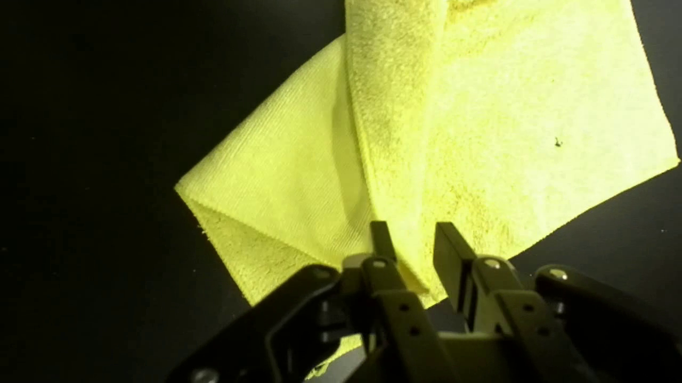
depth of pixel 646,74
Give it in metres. 0.261 metres.
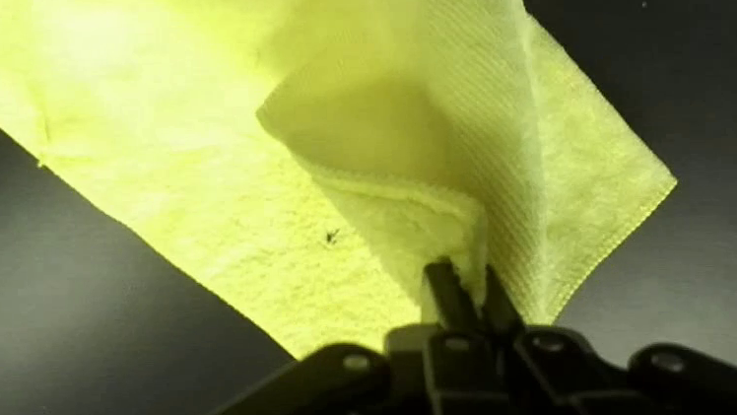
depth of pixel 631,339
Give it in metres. 0.322 metres.
